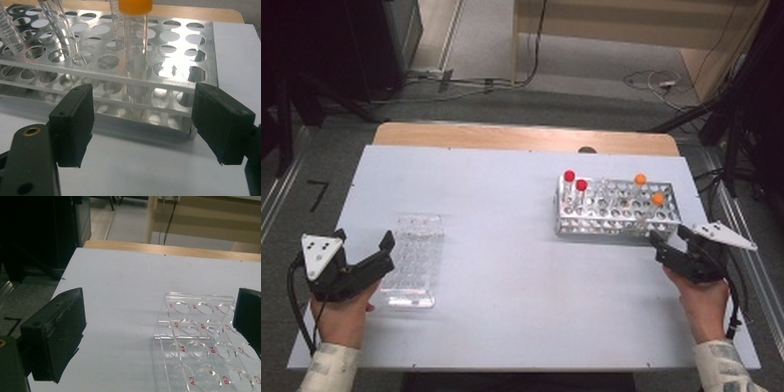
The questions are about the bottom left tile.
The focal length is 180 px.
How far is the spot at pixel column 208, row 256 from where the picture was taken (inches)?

~19.1 inches

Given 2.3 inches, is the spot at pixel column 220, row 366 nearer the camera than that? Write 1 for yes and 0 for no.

0

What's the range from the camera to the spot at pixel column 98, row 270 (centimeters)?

~33.7 centimeters

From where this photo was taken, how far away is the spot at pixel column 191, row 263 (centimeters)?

~39.7 centimeters

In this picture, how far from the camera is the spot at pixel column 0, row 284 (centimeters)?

~129.7 centimeters

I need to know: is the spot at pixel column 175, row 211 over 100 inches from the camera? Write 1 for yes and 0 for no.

0

